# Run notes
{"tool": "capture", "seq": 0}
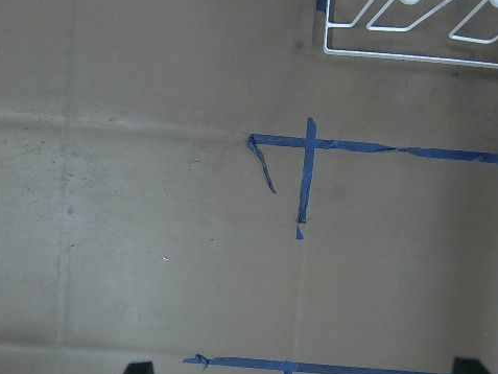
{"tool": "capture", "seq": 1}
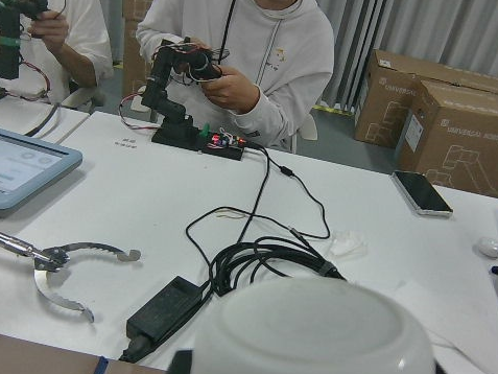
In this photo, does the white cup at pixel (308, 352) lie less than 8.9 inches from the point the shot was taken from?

yes

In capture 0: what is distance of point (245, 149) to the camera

Looks like 20.0 inches.

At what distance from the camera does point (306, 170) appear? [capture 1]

The depth is 42.1 inches.

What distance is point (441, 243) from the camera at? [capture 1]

Close to 35.8 inches.

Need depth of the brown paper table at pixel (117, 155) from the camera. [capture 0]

Roughly 20.1 inches.

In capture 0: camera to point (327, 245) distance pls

Estimated at 20.1 inches.

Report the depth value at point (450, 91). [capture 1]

It's 104.6 inches away.

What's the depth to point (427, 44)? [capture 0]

About 19.6 inches from the camera.

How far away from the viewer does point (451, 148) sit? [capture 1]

About 99.2 inches from the camera.

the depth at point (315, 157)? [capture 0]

It's roughly 19.9 inches from the lens.

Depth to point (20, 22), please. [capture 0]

Around 20.0 inches.

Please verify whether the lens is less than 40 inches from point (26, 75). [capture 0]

yes

